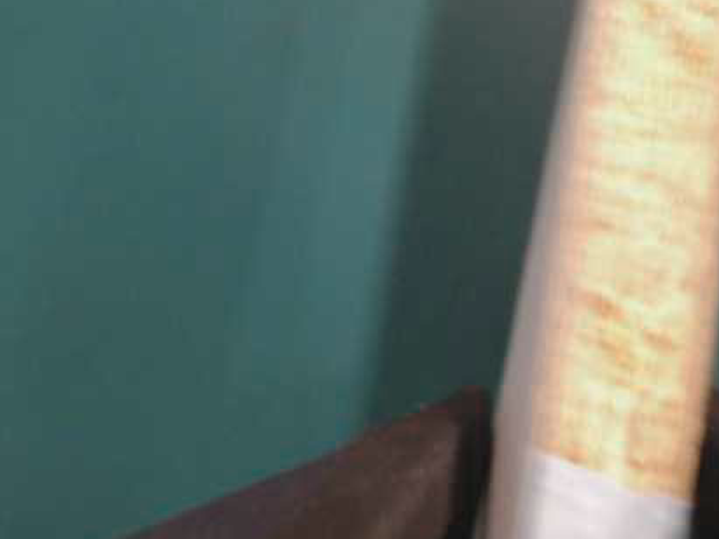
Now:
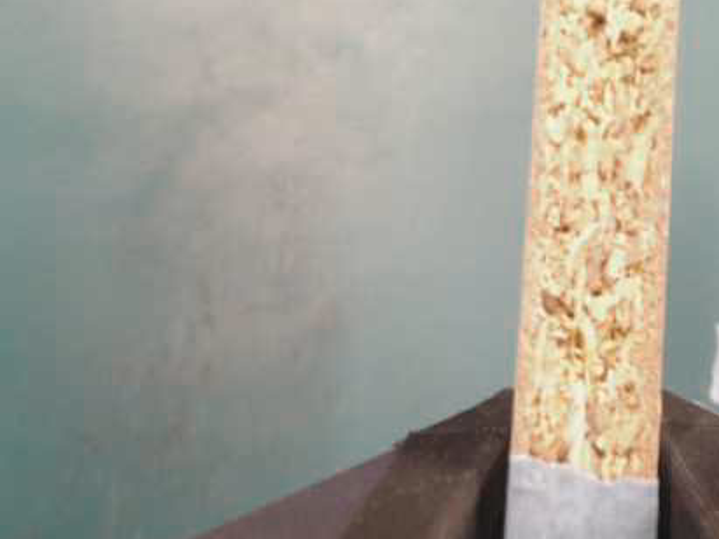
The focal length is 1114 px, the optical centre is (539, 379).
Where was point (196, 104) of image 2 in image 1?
out of view
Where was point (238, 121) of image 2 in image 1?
out of view
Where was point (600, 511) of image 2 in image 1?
moved
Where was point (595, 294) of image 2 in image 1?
moved
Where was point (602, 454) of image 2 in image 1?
moved
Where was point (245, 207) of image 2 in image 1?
out of view
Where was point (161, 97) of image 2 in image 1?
out of view
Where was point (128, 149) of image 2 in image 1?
out of view
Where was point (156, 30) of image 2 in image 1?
out of view
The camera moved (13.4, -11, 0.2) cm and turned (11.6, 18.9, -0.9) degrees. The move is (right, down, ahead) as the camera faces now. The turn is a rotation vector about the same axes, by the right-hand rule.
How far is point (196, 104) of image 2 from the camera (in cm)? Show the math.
In image 1: out of view, so can't triangulate
Depth by eye ≈ 23.9 cm
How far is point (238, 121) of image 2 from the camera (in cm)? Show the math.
In image 1: out of view, so can't triangulate
Depth by eye ≈ 23.9 cm
